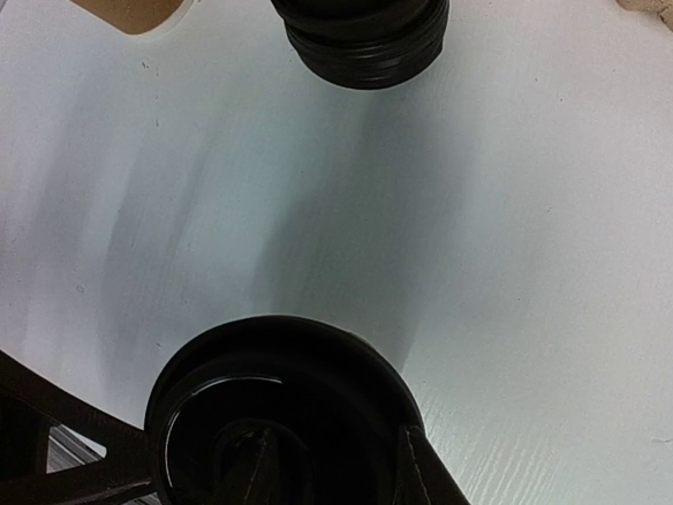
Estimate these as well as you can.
Which is more close to camera, the surface at (110, 43) or the surface at (311, 375)?
The surface at (311, 375).
Which is at less depth: the surface at (194, 439) or the surface at (80, 394)?
The surface at (194, 439).
Measure the surface at (462, 43) to the surface at (194, 439), straight line.
9.0 inches.
